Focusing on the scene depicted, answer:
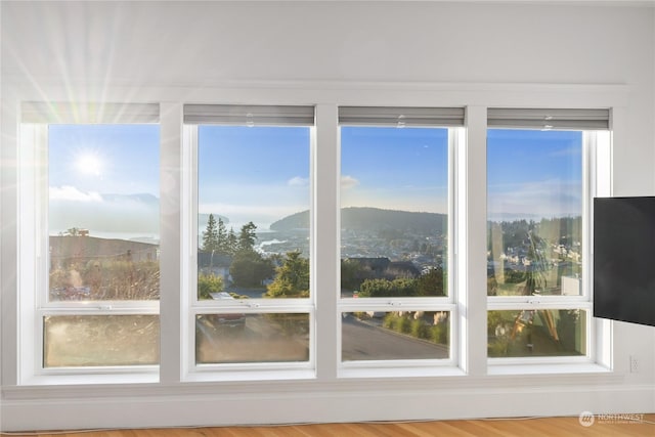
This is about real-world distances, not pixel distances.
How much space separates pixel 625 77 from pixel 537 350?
200cm

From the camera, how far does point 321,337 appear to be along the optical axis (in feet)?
10.0

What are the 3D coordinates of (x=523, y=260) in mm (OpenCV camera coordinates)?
(1409, 302, 3293)

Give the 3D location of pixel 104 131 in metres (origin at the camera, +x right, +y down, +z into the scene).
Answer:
(-1.54, -0.60, 3.16)

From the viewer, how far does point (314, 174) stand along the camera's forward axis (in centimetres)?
318

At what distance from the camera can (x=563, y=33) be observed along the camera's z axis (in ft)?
10.2

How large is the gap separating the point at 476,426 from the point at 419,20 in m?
2.70

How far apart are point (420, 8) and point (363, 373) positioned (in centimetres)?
249

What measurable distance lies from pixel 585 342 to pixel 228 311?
8.46 ft

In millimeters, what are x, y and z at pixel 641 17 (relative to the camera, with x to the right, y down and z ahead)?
(2165, -1385, 3162)

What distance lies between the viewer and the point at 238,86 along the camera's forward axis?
3002mm

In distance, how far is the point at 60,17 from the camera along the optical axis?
9.69 feet

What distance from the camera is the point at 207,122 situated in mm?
3033

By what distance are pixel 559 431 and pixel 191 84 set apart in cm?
323

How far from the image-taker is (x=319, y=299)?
3053 mm

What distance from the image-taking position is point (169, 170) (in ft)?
9.82

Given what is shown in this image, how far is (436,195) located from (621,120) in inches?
53.3

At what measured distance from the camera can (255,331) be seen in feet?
10.5
